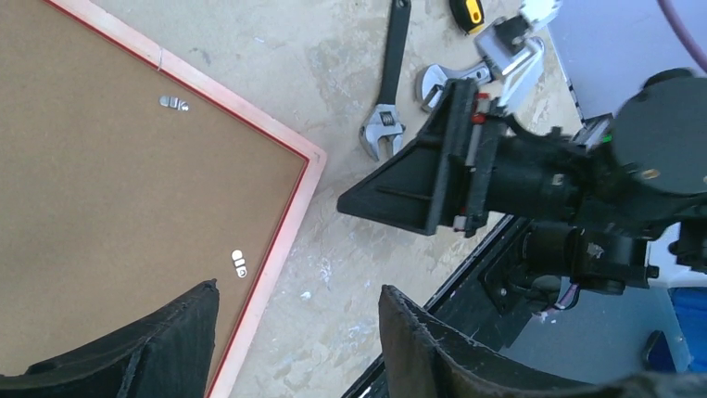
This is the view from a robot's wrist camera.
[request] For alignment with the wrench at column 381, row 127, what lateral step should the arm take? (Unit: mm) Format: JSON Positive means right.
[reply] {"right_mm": 71}
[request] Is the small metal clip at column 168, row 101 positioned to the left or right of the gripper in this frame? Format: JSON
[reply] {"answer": "left"}
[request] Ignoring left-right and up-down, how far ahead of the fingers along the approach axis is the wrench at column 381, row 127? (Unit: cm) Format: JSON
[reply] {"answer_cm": 26.6}
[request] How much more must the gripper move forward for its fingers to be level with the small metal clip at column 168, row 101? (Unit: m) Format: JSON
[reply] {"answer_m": 0.203}
